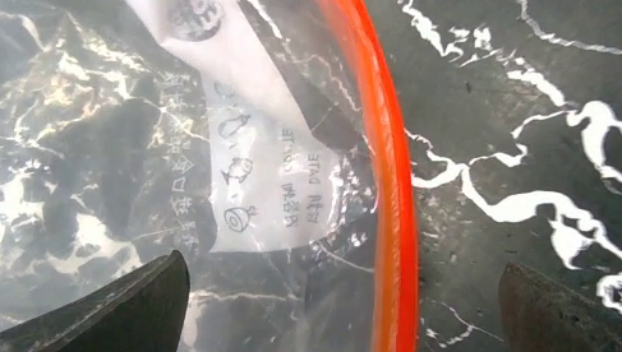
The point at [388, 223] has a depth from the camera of 213mm.
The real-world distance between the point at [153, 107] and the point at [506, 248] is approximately 153mm.
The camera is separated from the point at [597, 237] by 223mm.
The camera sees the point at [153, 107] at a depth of 221mm.
